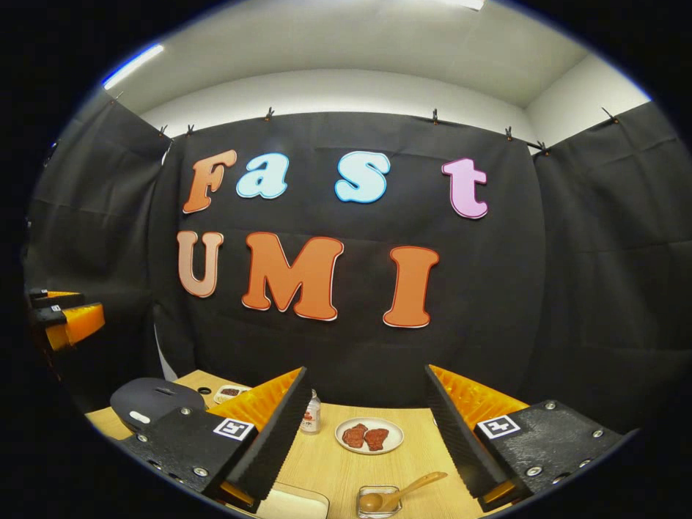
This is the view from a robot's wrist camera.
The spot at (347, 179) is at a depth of 75 centimetres.
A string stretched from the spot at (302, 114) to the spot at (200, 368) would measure 130 centimetres.
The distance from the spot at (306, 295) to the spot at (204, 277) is 43 centimetres.
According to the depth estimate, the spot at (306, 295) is 74 centimetres from the camera.
